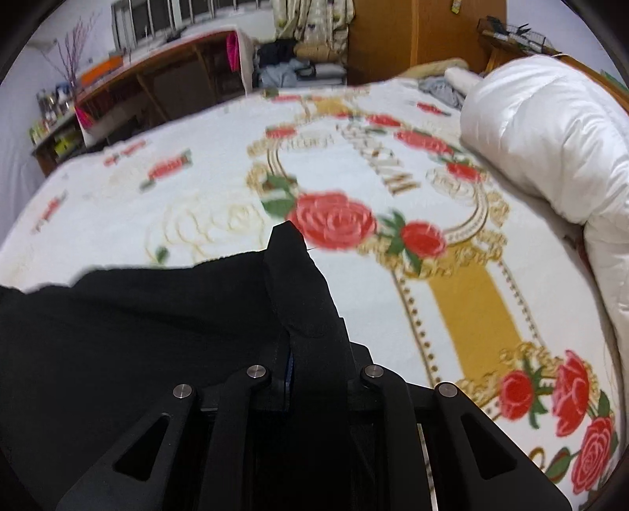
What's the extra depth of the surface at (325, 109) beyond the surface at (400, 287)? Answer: Approx. 12.5 inches
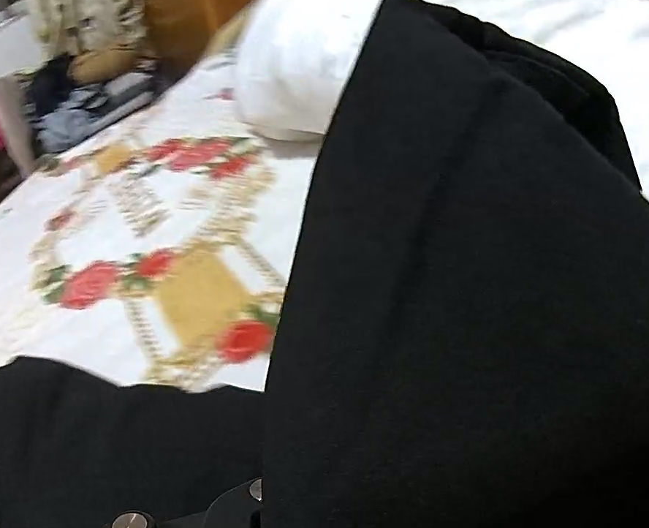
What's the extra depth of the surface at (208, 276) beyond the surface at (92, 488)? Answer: Approx. 9.3 inches
